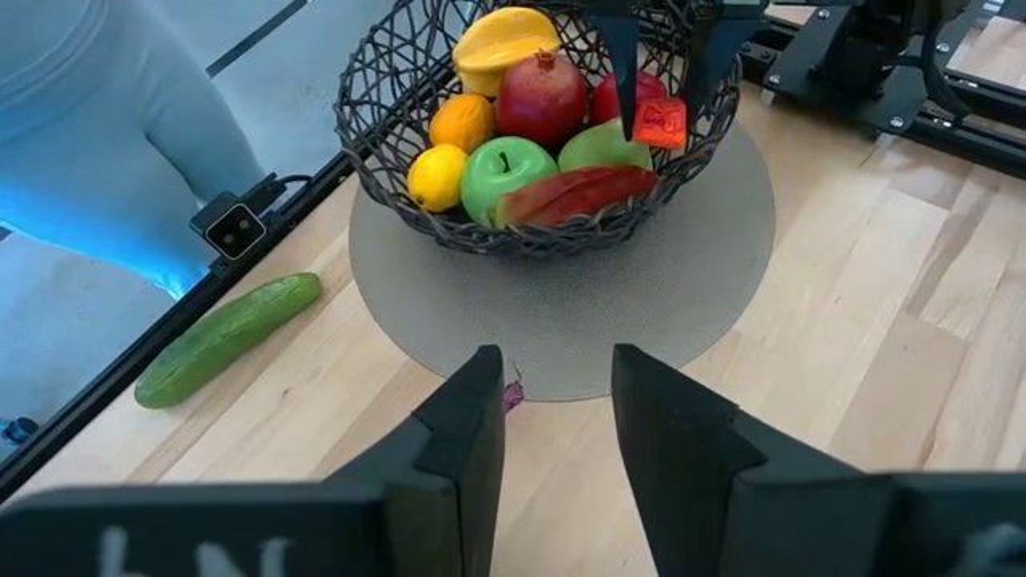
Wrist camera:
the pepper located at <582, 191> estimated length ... 12 cm
